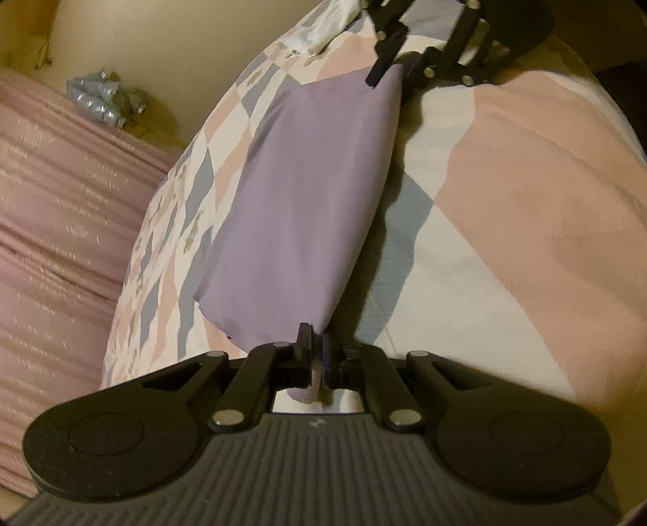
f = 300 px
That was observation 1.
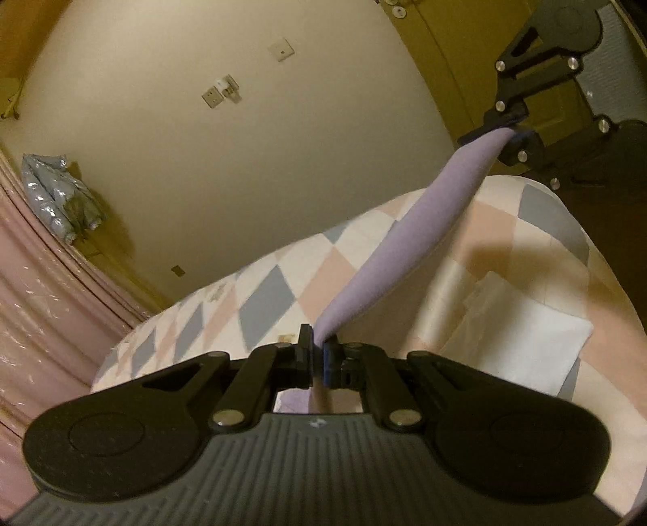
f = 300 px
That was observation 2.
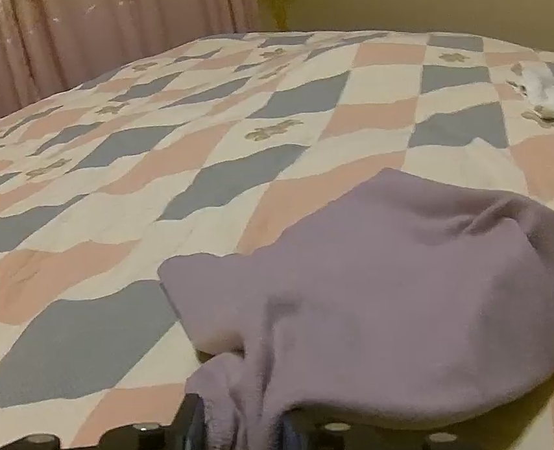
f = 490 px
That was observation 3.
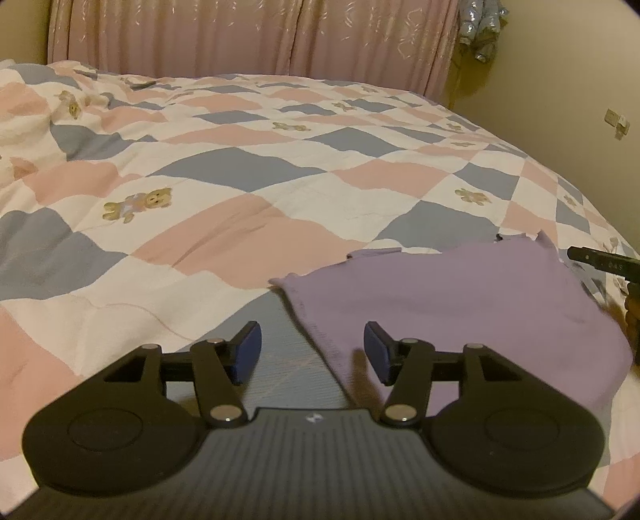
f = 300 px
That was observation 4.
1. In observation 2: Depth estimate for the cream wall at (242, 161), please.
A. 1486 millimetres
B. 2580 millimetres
A. 1486 millimetres
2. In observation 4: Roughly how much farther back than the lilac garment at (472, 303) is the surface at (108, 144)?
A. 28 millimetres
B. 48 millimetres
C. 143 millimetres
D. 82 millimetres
C. 143 millimetres
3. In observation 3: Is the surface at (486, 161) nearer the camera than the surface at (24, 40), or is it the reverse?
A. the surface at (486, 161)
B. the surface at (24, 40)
A. the surface at (486, 161)
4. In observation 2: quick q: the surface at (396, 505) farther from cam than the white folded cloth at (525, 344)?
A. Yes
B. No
B. No
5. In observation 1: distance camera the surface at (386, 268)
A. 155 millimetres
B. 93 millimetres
A. 155 millimetres
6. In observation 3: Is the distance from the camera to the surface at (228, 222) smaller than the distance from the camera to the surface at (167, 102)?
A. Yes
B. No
A. Yes
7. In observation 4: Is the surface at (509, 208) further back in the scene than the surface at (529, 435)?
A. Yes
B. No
A. Yes
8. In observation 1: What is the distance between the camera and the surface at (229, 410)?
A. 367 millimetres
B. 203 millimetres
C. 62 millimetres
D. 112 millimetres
C. 62 millimetres
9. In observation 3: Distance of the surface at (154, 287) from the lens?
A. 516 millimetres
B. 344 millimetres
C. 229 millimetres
B. 344 millimetres
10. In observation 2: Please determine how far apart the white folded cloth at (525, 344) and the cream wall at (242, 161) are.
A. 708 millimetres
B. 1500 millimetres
B. 1500 millimetres
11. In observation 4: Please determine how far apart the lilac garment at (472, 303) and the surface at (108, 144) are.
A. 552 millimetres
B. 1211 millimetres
A. 552 millimetres
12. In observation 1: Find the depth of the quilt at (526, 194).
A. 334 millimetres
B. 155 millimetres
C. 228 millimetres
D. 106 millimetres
D. 106 millimetres
